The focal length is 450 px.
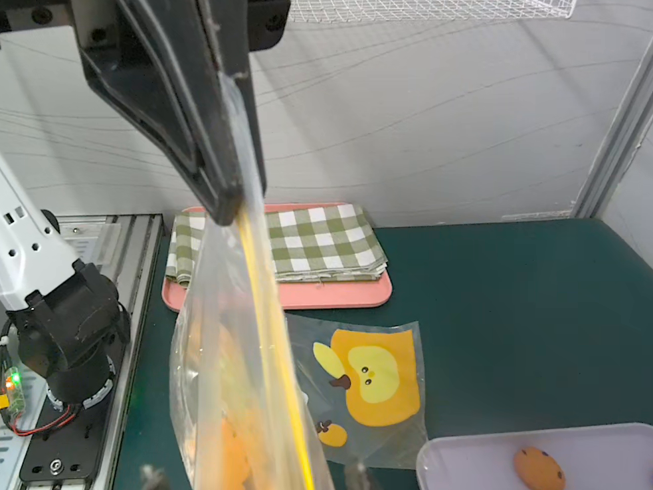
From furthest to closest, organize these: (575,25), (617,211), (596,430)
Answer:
(617,211)
(575,25)
(596,430)

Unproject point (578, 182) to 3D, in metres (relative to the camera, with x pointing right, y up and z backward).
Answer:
(0.407, 0.097, -0.821)

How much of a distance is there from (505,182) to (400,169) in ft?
0.593

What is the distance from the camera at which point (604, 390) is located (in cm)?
56.7

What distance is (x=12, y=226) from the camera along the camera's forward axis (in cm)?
32.8

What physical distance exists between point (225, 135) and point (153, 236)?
2.066 ft

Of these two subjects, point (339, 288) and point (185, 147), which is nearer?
point (185, 147)

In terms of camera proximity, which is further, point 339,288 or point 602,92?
point 602,92

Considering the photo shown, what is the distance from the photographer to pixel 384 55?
2.099 ft

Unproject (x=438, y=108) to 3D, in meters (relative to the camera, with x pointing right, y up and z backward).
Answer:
(0.160, 0.189, -0.698)

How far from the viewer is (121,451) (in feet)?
1.383

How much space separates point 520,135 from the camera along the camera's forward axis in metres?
0.750

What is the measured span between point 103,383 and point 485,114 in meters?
0.627

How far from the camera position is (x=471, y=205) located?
82.1cm

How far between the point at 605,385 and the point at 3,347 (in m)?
0.687

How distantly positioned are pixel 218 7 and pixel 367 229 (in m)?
0.609

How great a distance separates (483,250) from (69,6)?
0.708 metres

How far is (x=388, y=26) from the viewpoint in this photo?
620mm

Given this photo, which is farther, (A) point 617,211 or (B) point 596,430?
(A) point 617,211

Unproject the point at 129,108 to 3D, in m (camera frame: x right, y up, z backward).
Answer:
(-0.058, 0.038, -0.125)

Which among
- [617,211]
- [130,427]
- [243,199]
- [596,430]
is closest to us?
[243,199]

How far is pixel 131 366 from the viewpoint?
496 millimetres

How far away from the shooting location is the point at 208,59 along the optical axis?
0.331ft
